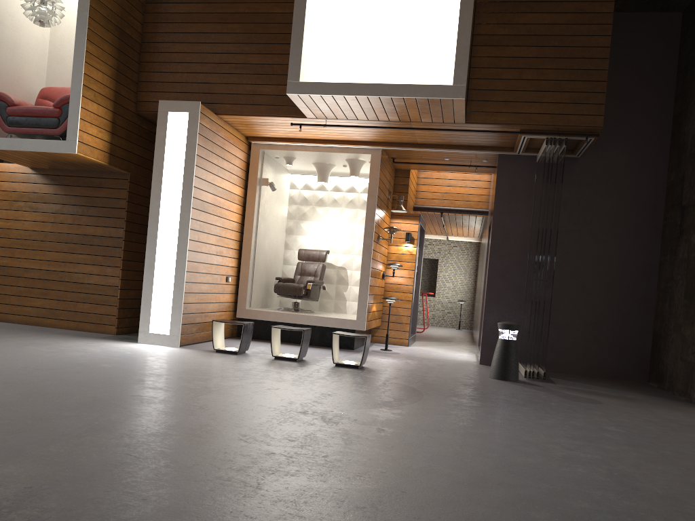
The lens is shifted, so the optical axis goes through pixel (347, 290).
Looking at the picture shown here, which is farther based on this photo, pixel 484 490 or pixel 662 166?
pixel 662 166

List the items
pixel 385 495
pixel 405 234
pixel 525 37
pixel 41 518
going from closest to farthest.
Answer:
1. pixel 41 518
2. pixel 385 495
3. pixel 525 37
4. pixel 405 234

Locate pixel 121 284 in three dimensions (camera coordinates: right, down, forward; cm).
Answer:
(-310, -8, 826)

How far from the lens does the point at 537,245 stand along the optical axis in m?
7.73

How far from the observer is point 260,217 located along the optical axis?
9457 mm

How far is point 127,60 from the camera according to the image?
25.9 feet

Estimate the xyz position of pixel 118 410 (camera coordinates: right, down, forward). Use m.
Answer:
(-1.50, 0.79, 3.95)

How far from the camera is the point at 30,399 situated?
159 inches

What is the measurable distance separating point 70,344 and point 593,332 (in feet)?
22.2

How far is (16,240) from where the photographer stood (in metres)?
8.54

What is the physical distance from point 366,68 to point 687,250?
15.6 ft

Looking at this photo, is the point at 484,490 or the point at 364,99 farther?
the point at 364,99

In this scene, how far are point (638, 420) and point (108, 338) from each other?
6.18m

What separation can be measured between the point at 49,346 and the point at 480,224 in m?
9.00

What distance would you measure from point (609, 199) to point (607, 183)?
23 cm

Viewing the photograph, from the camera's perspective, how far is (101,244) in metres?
8.28

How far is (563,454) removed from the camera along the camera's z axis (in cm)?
385

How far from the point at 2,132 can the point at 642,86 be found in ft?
28.2

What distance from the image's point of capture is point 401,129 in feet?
25.9

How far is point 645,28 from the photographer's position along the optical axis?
828 centimetres

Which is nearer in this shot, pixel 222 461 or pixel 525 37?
pixel 222 461

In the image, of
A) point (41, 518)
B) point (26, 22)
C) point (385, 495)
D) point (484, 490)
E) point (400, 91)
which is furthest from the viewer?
point (26, 22)

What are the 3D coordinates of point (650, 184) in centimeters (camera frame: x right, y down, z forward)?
(416, -145, 824)
